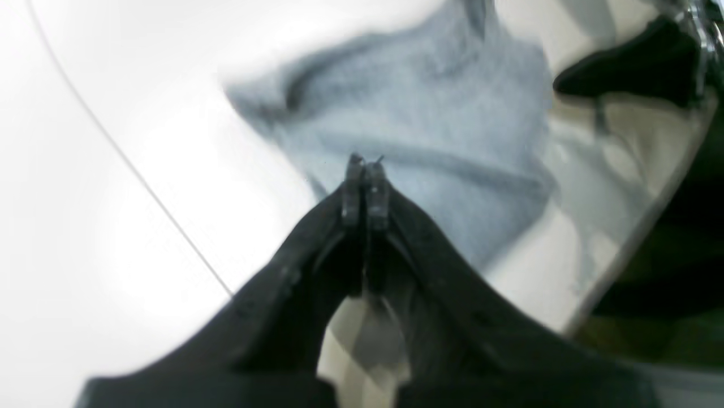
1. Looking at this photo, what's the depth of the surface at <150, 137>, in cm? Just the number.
19.9
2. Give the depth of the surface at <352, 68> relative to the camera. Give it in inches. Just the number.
9.7
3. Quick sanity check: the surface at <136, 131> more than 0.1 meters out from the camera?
Yep.
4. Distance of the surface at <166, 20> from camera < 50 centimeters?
Yep.
